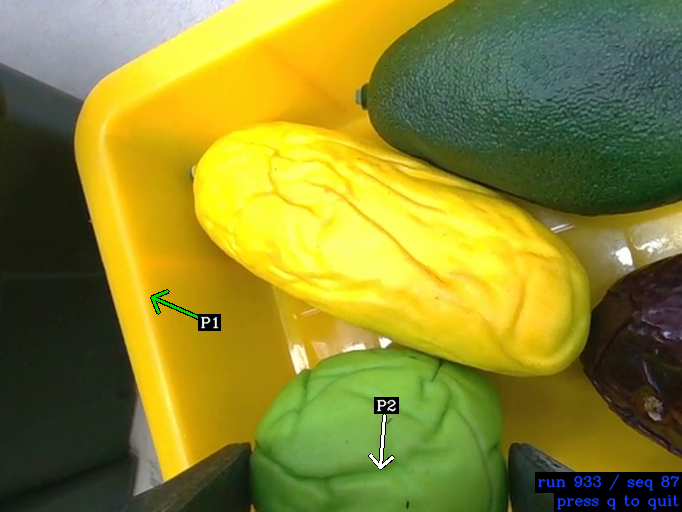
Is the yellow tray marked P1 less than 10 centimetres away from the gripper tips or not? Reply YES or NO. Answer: YES
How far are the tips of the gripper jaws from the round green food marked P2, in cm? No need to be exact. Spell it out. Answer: two centimetres
